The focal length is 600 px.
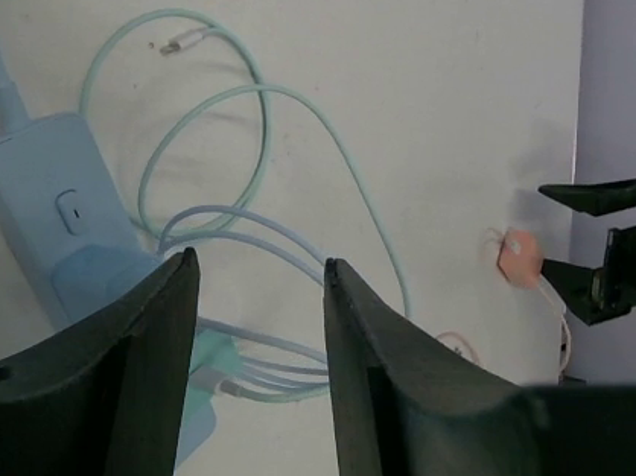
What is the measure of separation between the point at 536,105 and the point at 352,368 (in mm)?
610

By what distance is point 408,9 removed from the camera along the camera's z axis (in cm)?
44.4

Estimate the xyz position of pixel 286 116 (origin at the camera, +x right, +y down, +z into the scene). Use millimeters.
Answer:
(-19, -74, 358)

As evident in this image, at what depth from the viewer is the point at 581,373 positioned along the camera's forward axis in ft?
2.685

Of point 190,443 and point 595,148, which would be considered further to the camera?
point 595,148

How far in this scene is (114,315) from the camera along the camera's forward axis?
99 mm

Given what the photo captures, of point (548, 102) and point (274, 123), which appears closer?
point (274, 123)

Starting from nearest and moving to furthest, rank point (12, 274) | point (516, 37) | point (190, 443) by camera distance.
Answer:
point (12, 274)
point (190, 443)
point (516, 37)

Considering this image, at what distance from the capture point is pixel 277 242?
0.364 metres

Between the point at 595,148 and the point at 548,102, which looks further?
the point at 595,148

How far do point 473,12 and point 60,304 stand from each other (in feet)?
1.429

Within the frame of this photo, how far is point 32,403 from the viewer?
54mm

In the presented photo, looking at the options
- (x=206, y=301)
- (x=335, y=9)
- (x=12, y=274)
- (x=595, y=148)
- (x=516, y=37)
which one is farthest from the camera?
(x=595, y=148)

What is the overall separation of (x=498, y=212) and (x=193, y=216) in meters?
0.365

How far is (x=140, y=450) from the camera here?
9.2cm

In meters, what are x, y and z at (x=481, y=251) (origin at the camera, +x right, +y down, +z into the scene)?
(0.153, 0.012, 0.570)

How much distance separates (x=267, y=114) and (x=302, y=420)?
19.8 centimetres

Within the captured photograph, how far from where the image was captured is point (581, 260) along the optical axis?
808mm

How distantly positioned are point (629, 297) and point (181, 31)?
0.450 meters

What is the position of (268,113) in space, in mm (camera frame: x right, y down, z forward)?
(-29, -74, 346)

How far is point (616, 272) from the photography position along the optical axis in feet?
1.729

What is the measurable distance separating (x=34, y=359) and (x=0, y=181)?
0.158m

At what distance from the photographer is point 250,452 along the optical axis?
361 mm
